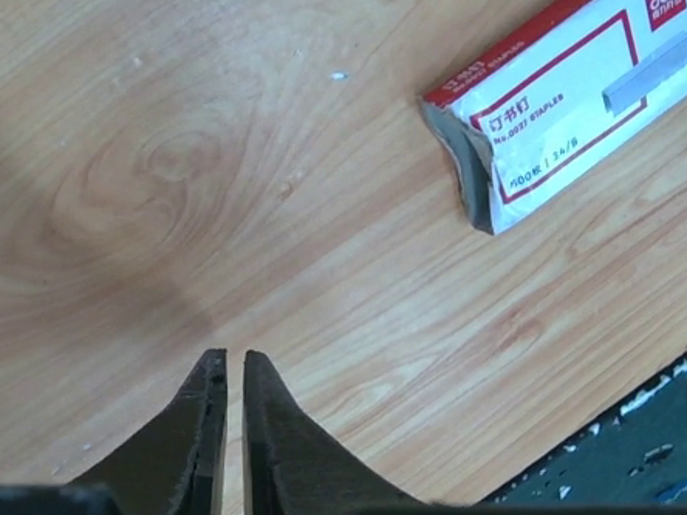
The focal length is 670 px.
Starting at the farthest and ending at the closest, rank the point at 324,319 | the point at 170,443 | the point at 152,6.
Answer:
the point at 324,319, the point at 152,6, the point at 170,443

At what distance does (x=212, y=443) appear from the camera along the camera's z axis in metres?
0.095

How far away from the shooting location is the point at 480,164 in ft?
0.544

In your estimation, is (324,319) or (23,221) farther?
(324,319)

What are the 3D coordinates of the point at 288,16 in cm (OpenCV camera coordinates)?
(-1.2, -4.9, 13.8)

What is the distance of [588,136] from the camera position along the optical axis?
0.565ft

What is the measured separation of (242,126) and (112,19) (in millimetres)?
34

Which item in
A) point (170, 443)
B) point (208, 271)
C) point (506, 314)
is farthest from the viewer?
point (506, 314)

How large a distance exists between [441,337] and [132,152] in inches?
4.12

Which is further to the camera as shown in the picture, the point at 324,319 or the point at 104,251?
the point at 324,319

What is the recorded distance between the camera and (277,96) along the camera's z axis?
143 mm

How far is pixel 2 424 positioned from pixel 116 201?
60mm

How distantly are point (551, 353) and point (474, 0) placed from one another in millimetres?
114

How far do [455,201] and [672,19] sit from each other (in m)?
0.063

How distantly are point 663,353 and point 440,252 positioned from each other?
11.2cm

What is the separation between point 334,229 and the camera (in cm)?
16.4

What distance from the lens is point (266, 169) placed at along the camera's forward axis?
149 mm

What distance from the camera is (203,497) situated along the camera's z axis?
78 millimetres

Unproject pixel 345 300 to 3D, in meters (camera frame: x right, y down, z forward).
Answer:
(0.000, 0.011, 0.175)

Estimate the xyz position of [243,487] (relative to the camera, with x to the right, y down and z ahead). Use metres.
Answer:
(-0.029, 0.066, 0.186)

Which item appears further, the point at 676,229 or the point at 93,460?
the point at 676,229

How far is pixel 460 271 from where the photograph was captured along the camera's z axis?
18.9 cm

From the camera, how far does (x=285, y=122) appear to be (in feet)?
0.482
